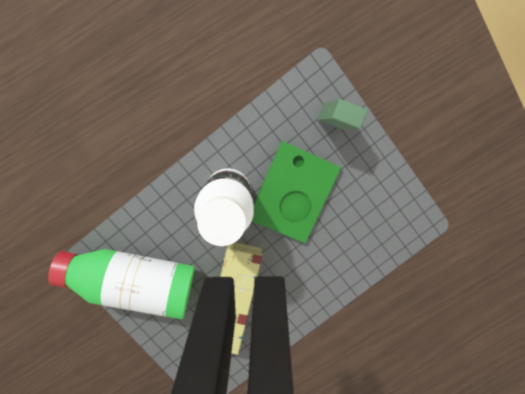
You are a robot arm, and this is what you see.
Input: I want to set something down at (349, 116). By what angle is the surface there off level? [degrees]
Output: 0
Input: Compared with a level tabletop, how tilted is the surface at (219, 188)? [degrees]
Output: 71
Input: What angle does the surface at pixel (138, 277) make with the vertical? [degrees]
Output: 54
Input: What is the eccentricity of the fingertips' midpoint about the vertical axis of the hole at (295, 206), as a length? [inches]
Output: 1.9
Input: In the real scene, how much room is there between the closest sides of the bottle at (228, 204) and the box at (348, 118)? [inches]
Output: 3.3
